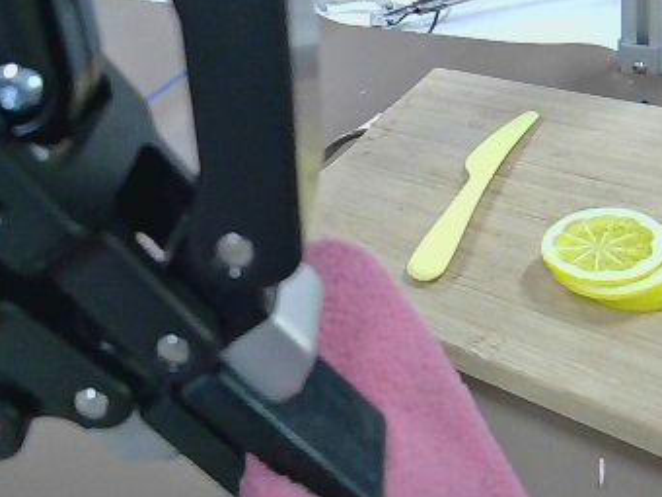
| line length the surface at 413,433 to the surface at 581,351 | 0.286 meters |
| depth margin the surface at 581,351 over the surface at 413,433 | 0.267 meters |
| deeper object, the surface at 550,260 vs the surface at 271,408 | the surface at 550,260 |
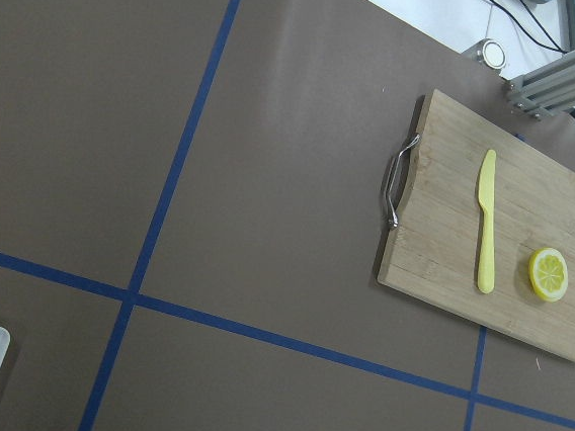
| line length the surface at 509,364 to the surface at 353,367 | 0.217 meters |
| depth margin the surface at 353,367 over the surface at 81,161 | 0.079 meters |
